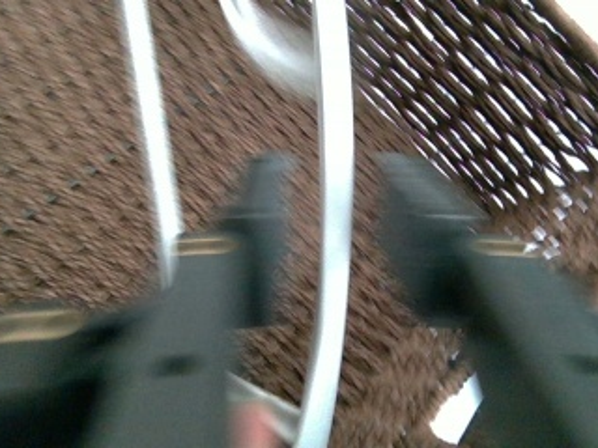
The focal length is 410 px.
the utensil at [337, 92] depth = 10.7 centimetres
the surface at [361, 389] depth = 21.6 centimetres
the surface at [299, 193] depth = 24.1 centimetres
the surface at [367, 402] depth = 20.8 centimetres
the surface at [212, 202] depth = 22.3 centimetres
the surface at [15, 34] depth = 21.9 centimetres
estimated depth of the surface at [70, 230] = 19.8 centimetres
